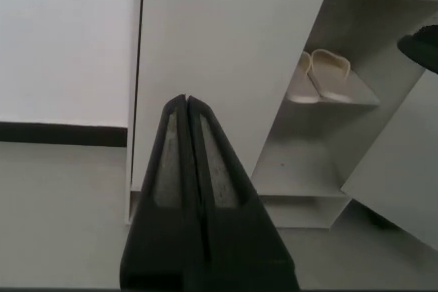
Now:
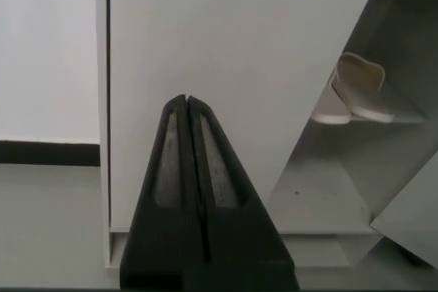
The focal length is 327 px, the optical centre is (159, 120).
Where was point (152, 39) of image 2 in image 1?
[173, 35]
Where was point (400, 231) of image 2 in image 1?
[363, 191]
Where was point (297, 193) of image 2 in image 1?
[282, 164]
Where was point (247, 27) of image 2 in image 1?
[238, 27]
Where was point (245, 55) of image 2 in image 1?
[237, 47]
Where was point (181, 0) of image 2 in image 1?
[194, 9]
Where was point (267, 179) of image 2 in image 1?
[255, 144]
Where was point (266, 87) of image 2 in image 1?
[252, 70]
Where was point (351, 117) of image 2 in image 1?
[319, 98]
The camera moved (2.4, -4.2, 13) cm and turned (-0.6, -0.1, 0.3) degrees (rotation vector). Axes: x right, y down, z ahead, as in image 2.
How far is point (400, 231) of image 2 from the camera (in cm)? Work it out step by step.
Same point in image 1: (363, 191)
Lens distortion: small
With the camera's turn undone = (363, 191) rotated by (0.6, 0.1, -0.3) degrees = (364, 186)
Parallax in y = 186 - 231 = -45 px
Pixels from centre = 186 - 120 = 66 px
Depth = (focal length × move down - pixels from centre × move ahead) / parallax = (327 × (-4.2) - 66 × 13) / (-45) = (-1373.4 - 858) / (-45) = -2231.4 / (-45) = 49.6 cm
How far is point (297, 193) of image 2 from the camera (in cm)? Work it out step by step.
Same point in image 1: (282, 164)
Lens distortion: small
With the camera's turn undone = (282, 164) rotated by (0.6, 0.1, -0.3) degrees = (283, 160)
Parallax in y = 160 - 193 = -33 px
Pixels from centre = 160 - 120 = 40 px
Depth = (focal length × move down - pixels from centre × move ahead) / parallax = (327 × (-4.2) - 40 × 13) / (-33) = (-1373.4 - 520) / (-33) = -1893.4 / (-33) = 57.4 cm
